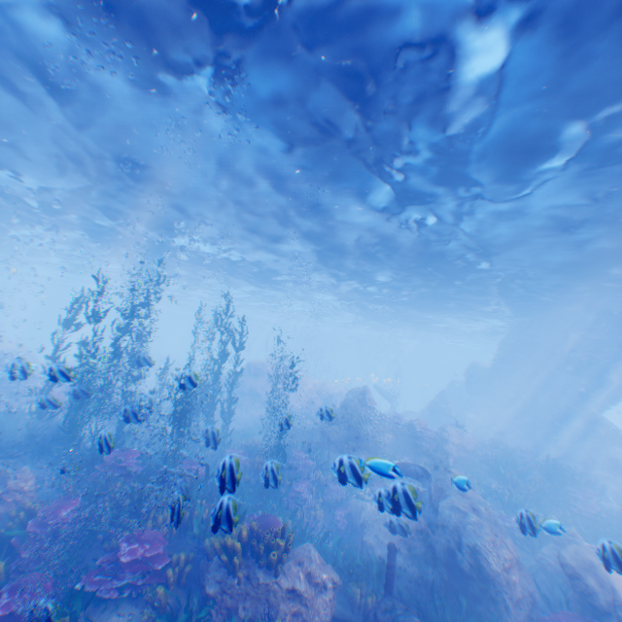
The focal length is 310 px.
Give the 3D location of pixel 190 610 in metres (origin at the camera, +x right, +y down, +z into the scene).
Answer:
(-2.36, 5.84, 6.05)

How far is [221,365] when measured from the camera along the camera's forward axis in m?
15.3

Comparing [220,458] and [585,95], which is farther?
[220,458]

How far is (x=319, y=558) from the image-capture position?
7.95m

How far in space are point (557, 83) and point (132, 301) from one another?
1372 cm

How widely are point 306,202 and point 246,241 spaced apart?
23.3 ft

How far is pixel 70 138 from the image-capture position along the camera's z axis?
11.8 metres

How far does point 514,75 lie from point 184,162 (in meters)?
11.0

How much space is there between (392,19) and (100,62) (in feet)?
24.8

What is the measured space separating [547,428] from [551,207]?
2124 cm

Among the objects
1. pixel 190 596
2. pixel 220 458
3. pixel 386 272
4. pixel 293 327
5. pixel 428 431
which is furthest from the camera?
pixel 293 327

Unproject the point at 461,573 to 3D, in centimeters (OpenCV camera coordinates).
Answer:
(423, 740, 876)

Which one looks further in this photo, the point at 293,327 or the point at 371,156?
the point at 293,327

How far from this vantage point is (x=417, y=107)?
8234 millimetres

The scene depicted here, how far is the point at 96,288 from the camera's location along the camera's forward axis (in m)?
50.6

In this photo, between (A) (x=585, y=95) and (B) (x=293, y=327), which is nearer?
(A) (x=585, y=95)

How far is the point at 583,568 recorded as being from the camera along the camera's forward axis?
7.88 metres

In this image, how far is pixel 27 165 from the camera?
14.3 meters

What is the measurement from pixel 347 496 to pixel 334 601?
745cm

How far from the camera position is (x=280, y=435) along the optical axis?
1252 cm

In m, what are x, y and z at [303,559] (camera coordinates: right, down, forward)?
(-0.18, 5.98, 7.48)

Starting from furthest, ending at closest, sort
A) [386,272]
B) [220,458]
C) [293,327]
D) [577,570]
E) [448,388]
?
[293,327] > [448,388] > [386,272] > [220,458] > [577,570]

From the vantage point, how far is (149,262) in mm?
29000
